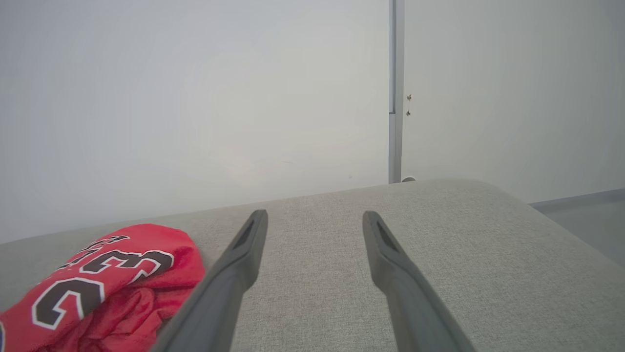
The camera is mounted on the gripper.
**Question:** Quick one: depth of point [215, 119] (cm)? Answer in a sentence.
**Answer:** The camera is 53.1 cm from point [215, 119].

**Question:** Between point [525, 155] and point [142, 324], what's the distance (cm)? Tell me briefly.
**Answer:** About 95.6 cm.

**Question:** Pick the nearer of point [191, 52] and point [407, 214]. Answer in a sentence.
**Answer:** Point [407, 214] is nearer.

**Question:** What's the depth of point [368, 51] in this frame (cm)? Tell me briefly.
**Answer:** Somewhere near 50.4 cm.

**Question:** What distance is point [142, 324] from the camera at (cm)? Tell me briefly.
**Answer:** Maybe 20.7 cm.

